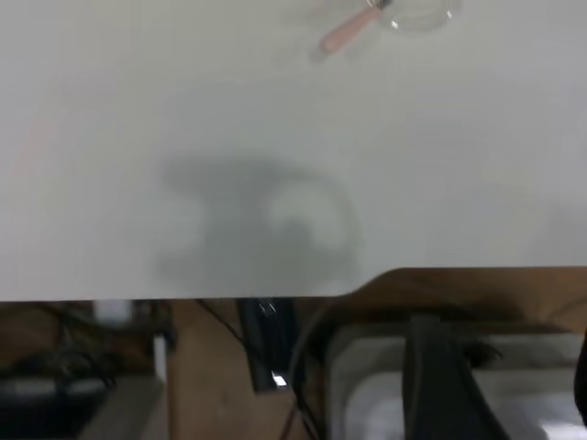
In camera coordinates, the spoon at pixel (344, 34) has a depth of 470 mm.
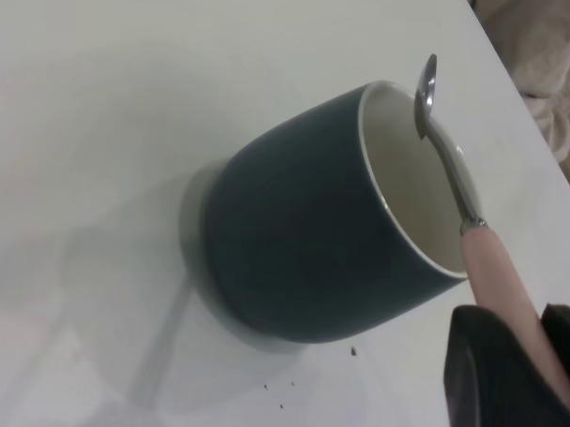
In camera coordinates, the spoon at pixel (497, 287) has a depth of 129 mm.
